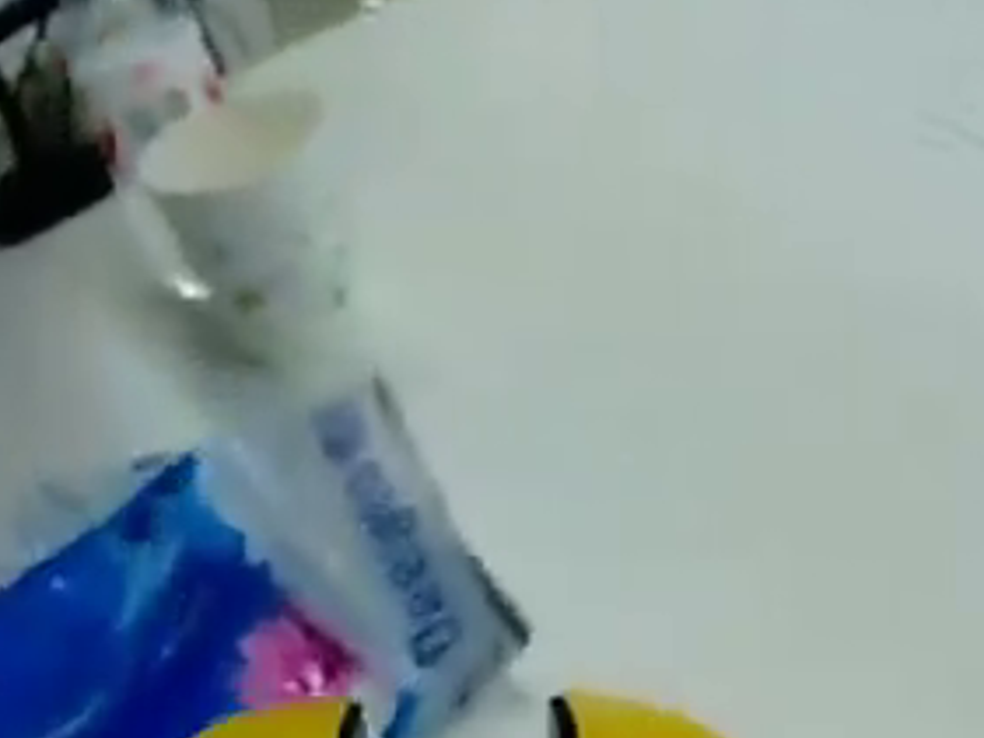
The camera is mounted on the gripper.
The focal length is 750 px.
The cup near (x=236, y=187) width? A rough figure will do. 52 millimeters
